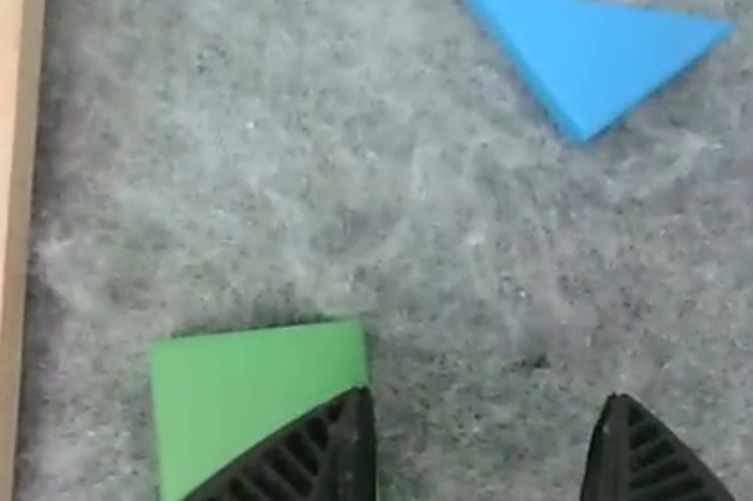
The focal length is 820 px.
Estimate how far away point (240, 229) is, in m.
0.147
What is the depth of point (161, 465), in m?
0.134
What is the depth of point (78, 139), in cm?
14.7
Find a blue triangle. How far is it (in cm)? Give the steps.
Pixel: (589, 58)
Opposite edges: (576, 143), (598, 2)
Size in pixels = sqrt((598 - 576)**2 + (143 - 2)**2) = 143 px
True size ~ 2.5 cm
Depth = focal length * true size / size in pixels = 820 * 2.5 / 143 = 14.3 cm
